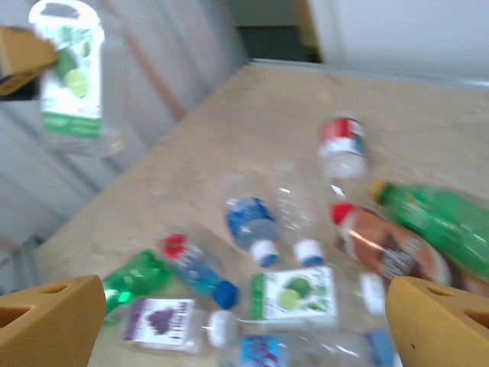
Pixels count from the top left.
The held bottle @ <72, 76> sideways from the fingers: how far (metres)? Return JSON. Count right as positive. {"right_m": -0.143}
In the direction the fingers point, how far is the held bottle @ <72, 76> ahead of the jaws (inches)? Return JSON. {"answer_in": 7.4}
